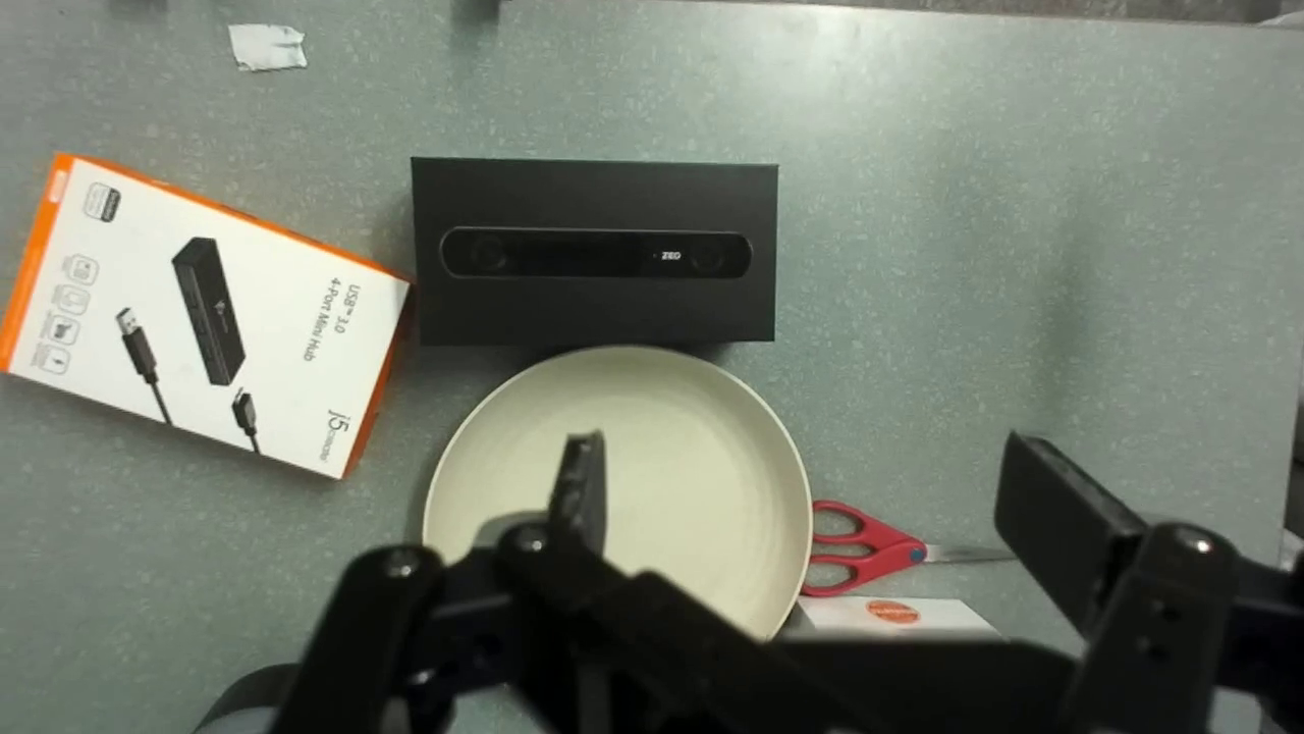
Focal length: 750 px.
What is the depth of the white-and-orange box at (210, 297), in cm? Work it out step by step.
Real span ~ 12.6 cm
Opposite edges: (170, 422), (238, 212)
Span in pixels = sqrt((238 - 170)**2 + (422 - 212)**2) = 221 px
Depth = focal length * real span / span in pixels = 750 * 12.6 / 221 = 42.8 cm
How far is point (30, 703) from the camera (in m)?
0.479
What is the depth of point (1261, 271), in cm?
55.2
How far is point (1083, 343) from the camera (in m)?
0.542
